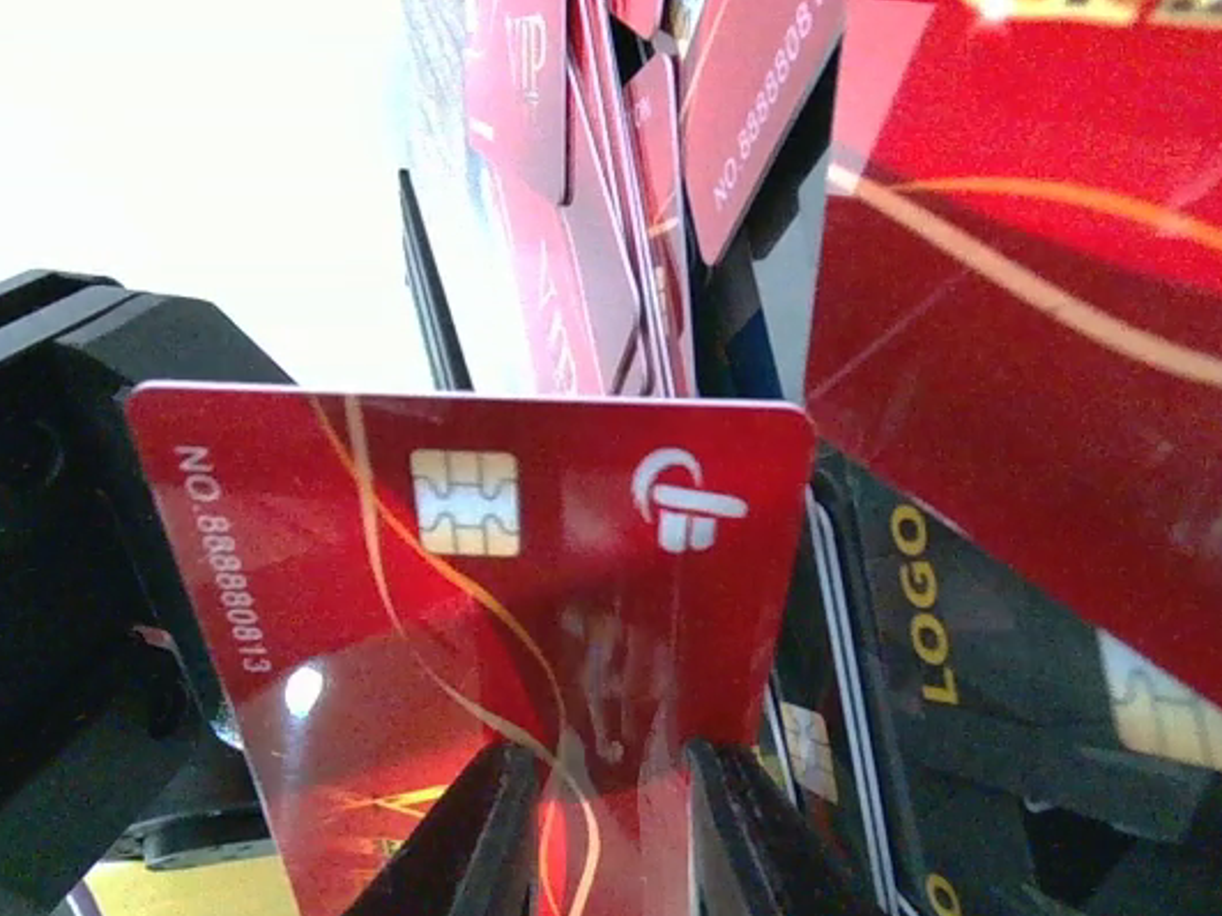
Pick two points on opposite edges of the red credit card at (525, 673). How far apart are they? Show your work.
Actual span ≈ 5.3 cm
Opposite edges: (216, 663), (765, 681)
Span in pixels = √((765 − 216)² + (681 − 663)²) = 549 px
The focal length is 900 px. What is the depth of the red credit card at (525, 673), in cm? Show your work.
Distance from the camera = focal length × actual span ÷ span in pixels = 900 × 5.3 ÷ 549 = 8.7 cm
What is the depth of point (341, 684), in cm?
8.7
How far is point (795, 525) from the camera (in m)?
0.073
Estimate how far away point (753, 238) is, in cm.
8.4
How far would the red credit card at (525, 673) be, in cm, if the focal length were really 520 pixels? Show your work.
Distance from the camera = focal length × actual span ÷ span in pixels = 520 × 5.3 ÷ 549 = 5.0 cm
